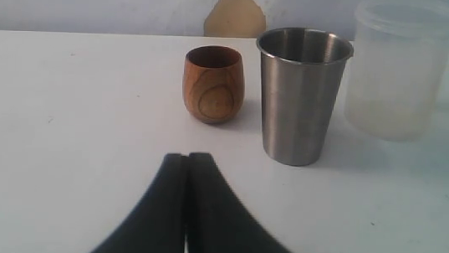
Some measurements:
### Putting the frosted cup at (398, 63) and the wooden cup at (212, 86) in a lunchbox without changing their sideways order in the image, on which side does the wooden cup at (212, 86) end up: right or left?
Left.

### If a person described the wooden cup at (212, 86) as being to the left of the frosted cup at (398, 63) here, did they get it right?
Yes.

